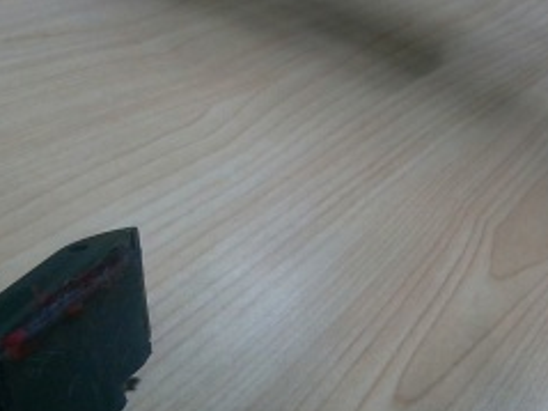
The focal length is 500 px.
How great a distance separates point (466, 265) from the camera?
16.1cm

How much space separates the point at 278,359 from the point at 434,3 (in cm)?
28.0

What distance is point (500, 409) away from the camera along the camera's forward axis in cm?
12.4

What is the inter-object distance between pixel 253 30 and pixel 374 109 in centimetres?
8.7

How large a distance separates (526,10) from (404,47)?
129mm

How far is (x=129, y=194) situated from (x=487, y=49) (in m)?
0.22

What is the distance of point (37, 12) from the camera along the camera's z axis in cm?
26.4

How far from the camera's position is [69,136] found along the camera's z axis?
0.20 meters

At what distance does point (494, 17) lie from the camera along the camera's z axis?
319 millimetres

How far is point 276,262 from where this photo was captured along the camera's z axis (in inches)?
6.16

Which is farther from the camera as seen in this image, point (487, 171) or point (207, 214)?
point (487, 171)

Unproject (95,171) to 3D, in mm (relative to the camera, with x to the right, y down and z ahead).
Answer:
(-61, -12, 182)

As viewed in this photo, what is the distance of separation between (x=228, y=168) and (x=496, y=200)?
0.10 m

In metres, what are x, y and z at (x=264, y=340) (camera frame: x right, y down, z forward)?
(-0.002, 0.037, 0.136)

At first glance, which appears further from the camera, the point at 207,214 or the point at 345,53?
the point at 345,53

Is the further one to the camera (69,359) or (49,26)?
(49,26)

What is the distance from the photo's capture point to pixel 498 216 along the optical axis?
0.589 feet

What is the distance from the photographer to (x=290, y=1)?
30.4 cm

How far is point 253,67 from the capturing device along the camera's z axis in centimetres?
24.3

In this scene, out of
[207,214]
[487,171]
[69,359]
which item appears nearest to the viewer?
[69,359]

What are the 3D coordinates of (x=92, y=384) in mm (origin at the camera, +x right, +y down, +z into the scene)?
(-27, 27, 76)

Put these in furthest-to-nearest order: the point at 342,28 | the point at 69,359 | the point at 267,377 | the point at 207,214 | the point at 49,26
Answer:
1. the point at 342,28
2. the point at 49,26
3. the point at 207,214
4. the point at 267,377
5. the point at 69,359

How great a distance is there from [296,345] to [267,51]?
0.17 m
